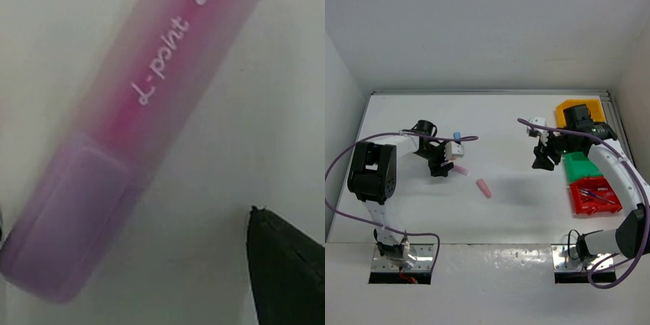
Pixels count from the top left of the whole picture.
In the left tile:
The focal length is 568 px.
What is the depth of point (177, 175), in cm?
14.7
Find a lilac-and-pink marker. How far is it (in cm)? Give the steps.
Pixel: (153, 68)
Endpoints: (110, 52), (199, 100)
Apparent span = √((199 - 110)² + (100 - 52)²) = 101 px
True span ≈ 2.5 cm
Distance from the camera = focal length × true span / apparent span = 568 × 2.5 / 101 = 14.1 cm
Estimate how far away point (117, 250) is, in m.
0.153
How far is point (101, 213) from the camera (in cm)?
14.4
